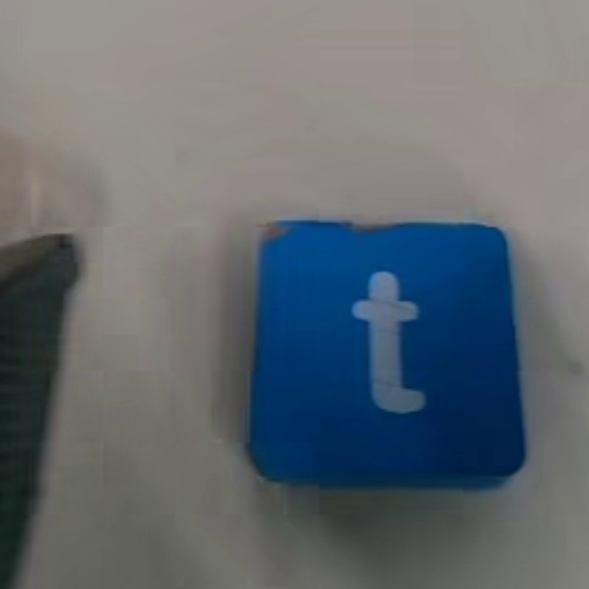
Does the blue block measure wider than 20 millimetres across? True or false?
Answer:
true
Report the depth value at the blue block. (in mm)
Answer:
about 105 millimetres
